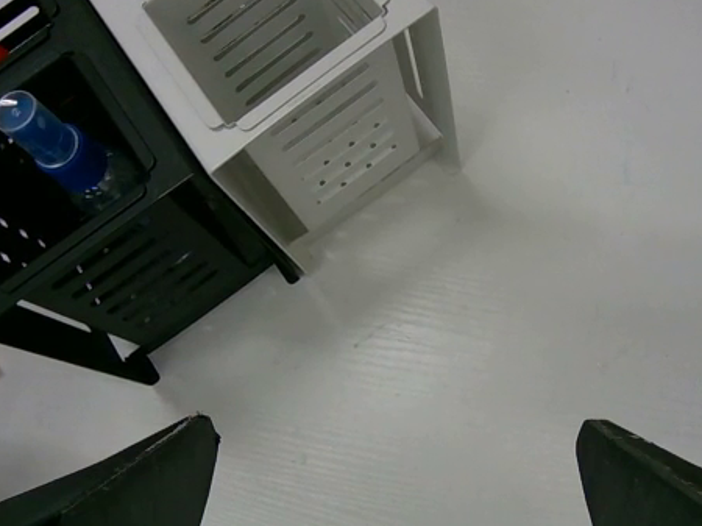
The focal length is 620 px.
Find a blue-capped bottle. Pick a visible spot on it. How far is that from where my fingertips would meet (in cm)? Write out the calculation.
Where the fingertips would meet: pixel (392, 431), depth ≈ 14.9 cm
Blue-capped bottle: pixel (97, 175), depth ≈ 25.3 cm
Forward = object depth - fingertip depth = 25.3 - 14.9 = 10.4 cm
Right of the fingertips ≈ -12.2 cm
Down from the fingertips ≈ -9.1 cm
Total distance = √(forward² + right² + down²) = √(10.4² + (-12.2)² + (-9.1)²) = 18.4 cm
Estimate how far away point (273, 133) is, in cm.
23.7
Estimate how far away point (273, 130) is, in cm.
23.6
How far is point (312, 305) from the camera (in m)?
0.35
